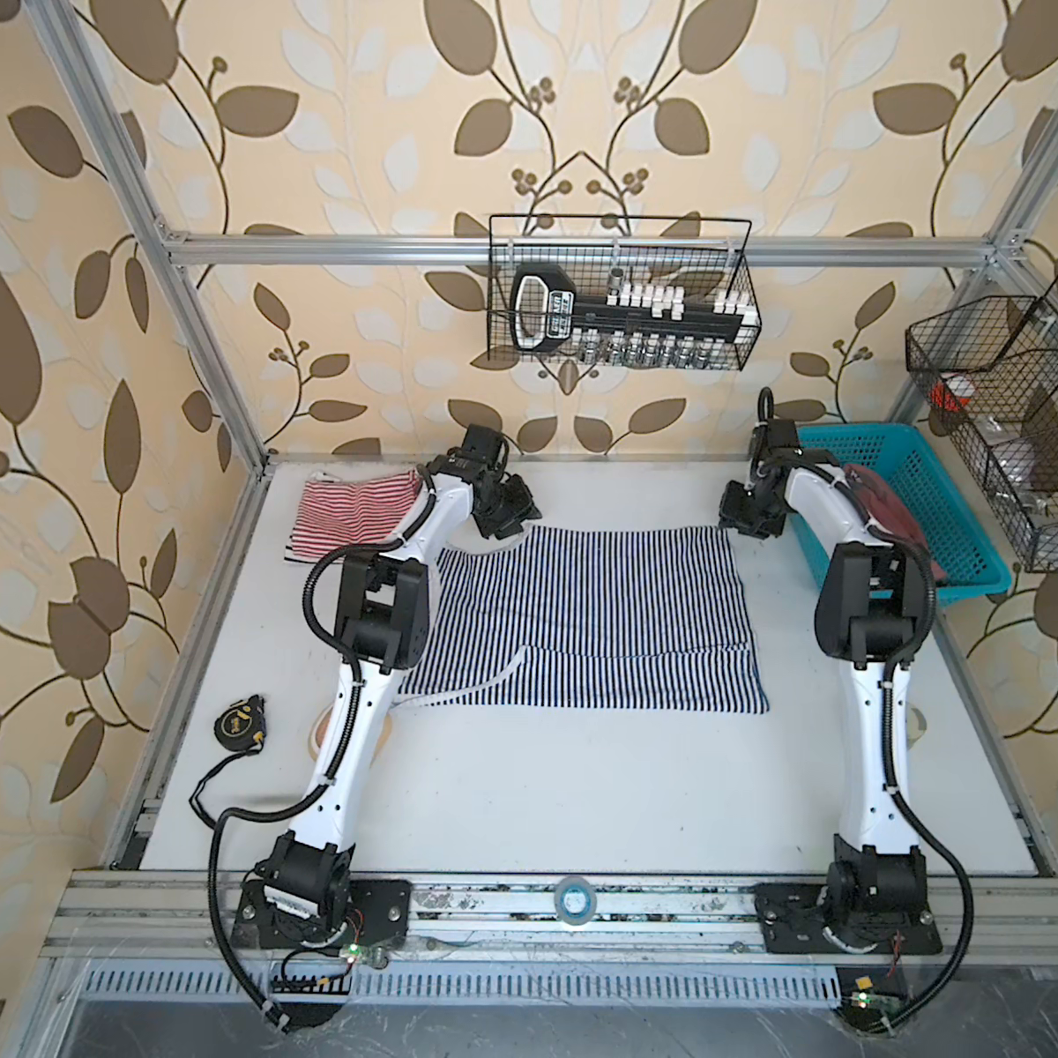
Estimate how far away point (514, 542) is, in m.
1.105
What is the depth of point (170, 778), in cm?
87.6
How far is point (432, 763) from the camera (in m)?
0.882
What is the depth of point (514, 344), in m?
0.892
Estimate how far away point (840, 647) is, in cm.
68.8
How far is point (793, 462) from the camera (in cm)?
84.4
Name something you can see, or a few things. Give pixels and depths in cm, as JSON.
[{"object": "grey ring on rail", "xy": [575, 897], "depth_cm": 76.7}, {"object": "black handled tool in basket", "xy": [547, 314], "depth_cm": 85.7}, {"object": "black yellow tape measure", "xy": [242, 727], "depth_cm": 87.3}, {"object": "aluminium base rail", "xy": [1056, 967], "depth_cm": 76.6}]
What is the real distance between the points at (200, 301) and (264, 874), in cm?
82.5
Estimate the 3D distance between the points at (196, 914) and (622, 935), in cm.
50.1
